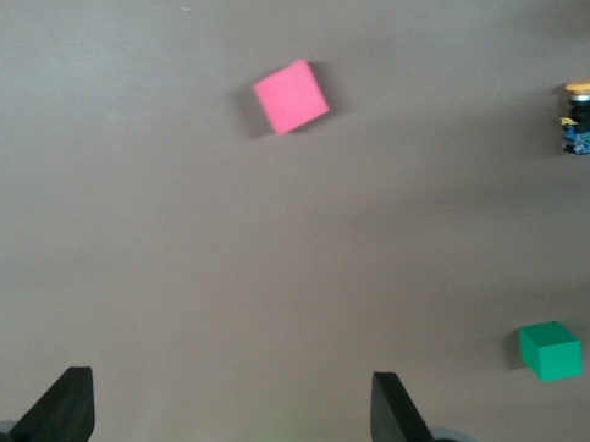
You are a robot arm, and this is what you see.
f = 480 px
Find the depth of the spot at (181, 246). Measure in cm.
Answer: Along the camera's viewing axis, the spot at (181, 246) is 59.8 centimetres out.
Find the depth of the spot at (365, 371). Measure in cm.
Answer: The estimated depth of the spot at (365, 371) from the camera is 65.5 centimetres.
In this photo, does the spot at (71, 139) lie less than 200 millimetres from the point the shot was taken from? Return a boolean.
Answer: false
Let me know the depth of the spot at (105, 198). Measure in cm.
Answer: The spot at (105, 198) sits 57.7 centimetres from the camera.
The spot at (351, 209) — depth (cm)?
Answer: The spot at (351, 209) has a depth from the camera of 59.0 centimetres.
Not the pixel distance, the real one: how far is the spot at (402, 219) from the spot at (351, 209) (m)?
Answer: Between the spot at (402, 219) and the spot at (351, 209), the distance is 0.065 metres.
